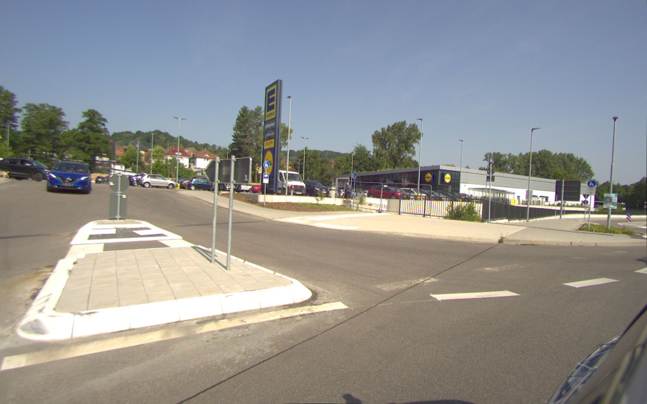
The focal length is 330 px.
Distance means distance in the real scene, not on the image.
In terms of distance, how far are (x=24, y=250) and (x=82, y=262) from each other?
256cm

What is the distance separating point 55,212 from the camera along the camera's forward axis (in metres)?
12.5

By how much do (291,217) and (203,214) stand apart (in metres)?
4.07

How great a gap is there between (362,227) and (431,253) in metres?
4.85

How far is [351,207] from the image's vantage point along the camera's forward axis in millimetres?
24905

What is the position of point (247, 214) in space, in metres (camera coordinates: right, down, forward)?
(-3.51, 0.79, 16.44)

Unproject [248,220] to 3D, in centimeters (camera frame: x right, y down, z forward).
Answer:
(-310, 94, 1465)

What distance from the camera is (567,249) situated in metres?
10.5

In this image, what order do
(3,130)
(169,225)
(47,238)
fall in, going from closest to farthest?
(47,238)
(169,225)
(3,130)

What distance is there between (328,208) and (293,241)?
41.9 ft

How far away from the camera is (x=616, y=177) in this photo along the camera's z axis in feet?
62.9

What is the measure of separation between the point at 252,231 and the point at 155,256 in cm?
536

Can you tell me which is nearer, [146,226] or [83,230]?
[83,230]

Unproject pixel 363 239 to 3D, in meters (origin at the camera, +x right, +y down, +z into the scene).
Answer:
(1.42, 1.28, 10.72)

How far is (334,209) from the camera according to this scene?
22545mm

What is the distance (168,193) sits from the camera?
24120 millimetres

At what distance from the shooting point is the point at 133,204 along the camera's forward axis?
54.5 feet

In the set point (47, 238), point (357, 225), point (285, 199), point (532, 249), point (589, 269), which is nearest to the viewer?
point (589, 269)

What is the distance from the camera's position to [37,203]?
13.8 metres

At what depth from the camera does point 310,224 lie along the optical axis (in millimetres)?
14091

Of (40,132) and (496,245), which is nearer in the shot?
(496,245)

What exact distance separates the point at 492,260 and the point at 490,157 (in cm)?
5300

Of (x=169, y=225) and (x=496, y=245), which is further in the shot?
(x=169, y=225)
